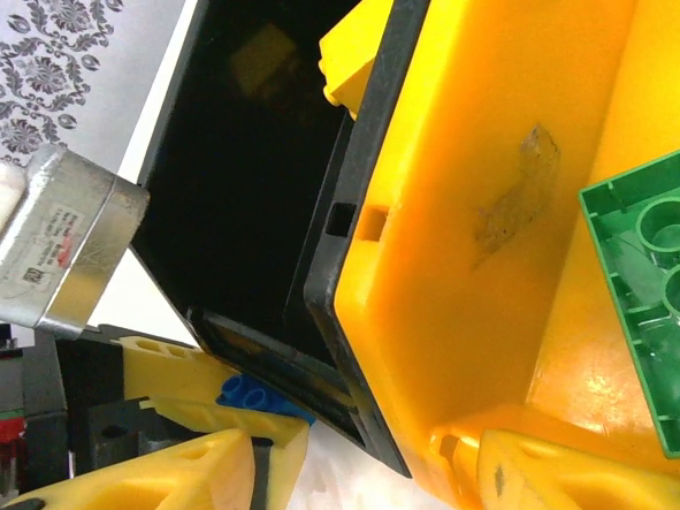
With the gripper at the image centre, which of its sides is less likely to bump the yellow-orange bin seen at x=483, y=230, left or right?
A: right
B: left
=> B
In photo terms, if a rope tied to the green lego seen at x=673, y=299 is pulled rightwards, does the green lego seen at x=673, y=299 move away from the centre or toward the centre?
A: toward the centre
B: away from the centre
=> B
